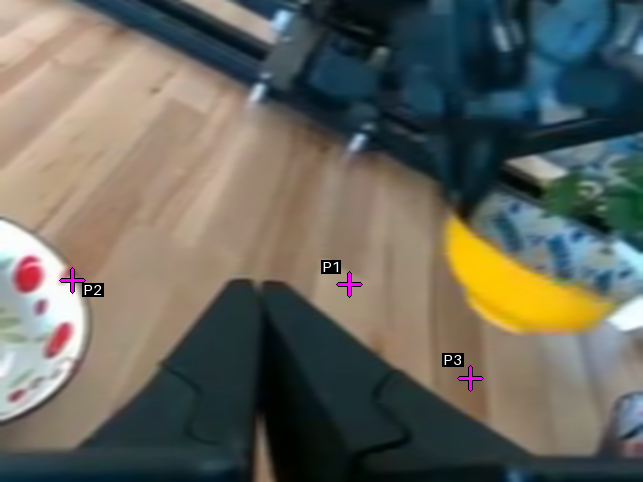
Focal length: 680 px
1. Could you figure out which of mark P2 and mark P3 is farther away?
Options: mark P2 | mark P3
mark P3
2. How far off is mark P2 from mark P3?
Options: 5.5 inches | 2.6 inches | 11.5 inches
11.5 inches
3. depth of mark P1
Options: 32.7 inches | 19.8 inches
19.8 inches
